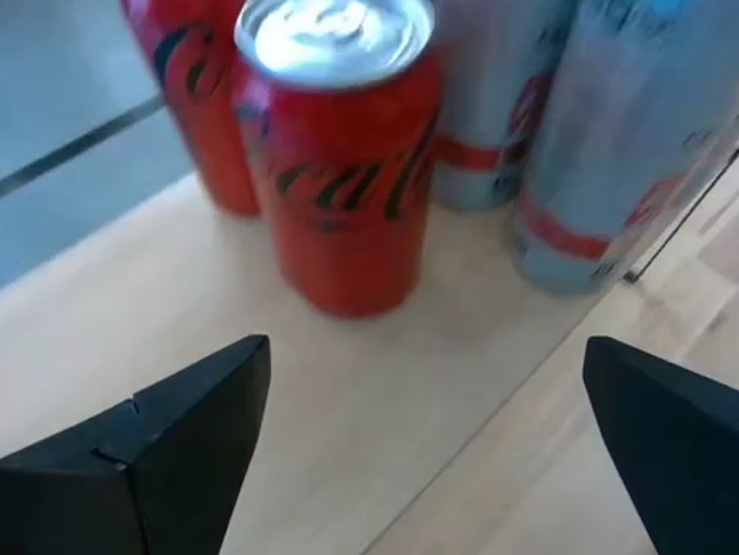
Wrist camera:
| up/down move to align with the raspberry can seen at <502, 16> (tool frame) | up: 7.6 centimeters |
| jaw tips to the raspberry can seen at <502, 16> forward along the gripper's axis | 9.4 centimeters |
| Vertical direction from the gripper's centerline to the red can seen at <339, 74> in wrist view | up |
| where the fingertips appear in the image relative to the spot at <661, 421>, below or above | above |
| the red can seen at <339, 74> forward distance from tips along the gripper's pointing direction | 4.5 centimeters |
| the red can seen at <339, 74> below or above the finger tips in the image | above |
